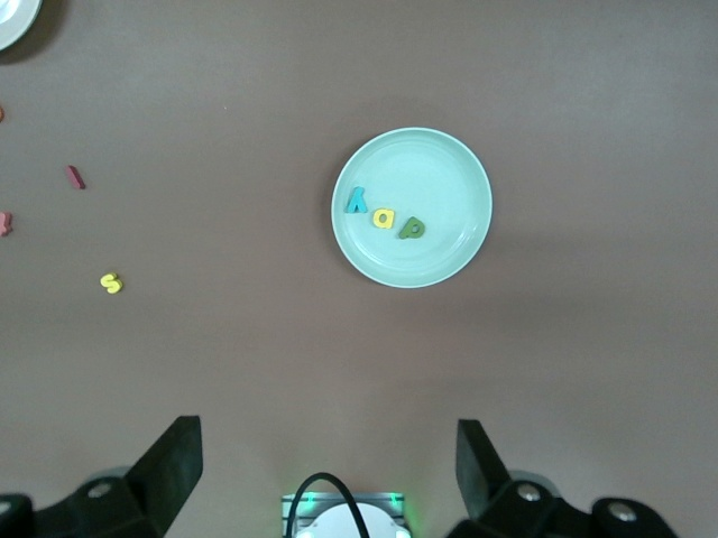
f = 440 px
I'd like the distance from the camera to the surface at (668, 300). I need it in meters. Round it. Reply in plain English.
It's about 0.61 metres away.
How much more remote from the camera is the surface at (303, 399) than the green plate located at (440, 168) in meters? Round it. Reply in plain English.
My estimate is 0.10 metres.
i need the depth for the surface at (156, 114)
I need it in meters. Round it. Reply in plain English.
The surface at (156, 114) sits about 0.51 metres away.
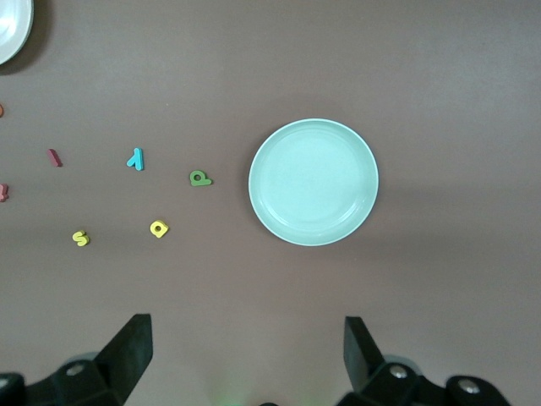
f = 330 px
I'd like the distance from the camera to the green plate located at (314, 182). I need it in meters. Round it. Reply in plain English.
It's about 0.52 metres away.
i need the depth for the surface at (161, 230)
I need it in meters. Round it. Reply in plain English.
The surface at (161, 230) sits about 0.54 metres away.
